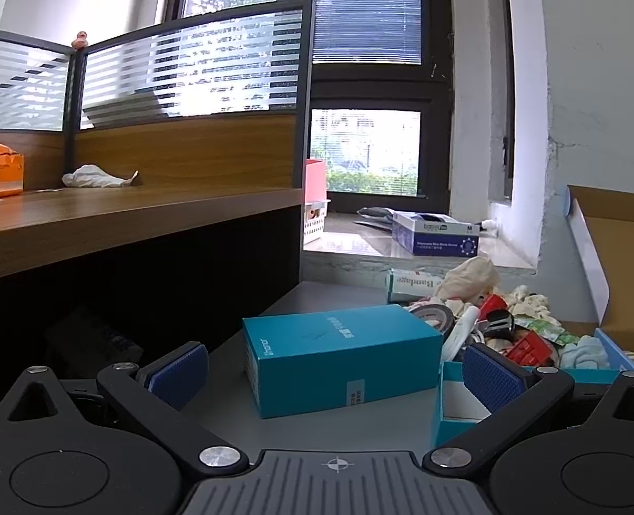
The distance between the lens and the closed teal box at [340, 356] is 30 centimeters.
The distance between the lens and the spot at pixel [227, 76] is 66 centimeters.
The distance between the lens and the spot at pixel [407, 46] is 139 centimeters.
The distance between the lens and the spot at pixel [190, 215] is 34 centimeters.
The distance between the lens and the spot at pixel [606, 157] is 52 centimeters.
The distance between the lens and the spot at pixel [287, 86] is 62 centimeters.
